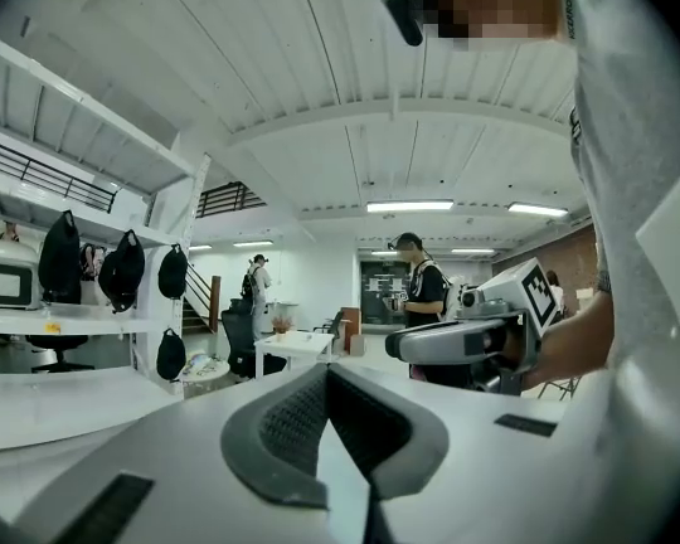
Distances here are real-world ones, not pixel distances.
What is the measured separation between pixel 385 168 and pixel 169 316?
9.144ft

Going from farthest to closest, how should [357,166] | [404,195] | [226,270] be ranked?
[226,270]
[404,195]
[357,166]

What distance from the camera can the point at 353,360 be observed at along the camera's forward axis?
135.69 inches

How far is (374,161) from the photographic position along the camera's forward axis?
2.187 metres

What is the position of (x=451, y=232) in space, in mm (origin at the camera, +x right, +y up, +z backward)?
(2760, 975, -4330)

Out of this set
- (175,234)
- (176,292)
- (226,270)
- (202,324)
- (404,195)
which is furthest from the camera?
(226,270)

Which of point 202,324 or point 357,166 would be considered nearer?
point 357,166

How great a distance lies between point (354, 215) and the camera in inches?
132.69

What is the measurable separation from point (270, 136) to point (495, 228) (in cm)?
482.7

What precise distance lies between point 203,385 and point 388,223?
423.4 centimetres

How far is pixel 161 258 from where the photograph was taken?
981 millimetres

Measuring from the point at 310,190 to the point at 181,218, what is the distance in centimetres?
232.4

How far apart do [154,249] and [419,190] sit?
3.273m

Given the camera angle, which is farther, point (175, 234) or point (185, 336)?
point (185, 336)

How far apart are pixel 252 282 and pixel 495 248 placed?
6.017 m

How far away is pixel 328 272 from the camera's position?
4519 millimetres

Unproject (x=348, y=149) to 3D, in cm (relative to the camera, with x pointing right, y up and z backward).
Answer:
(11.5, 143.5, -199.3)

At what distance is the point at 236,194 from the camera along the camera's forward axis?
162.29 inches

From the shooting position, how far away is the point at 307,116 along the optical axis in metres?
1.425

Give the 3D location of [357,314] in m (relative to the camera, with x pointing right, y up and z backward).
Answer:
(0.393, -0.961, -4.256)

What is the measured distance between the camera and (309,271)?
4.584m

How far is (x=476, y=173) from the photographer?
214.9cm
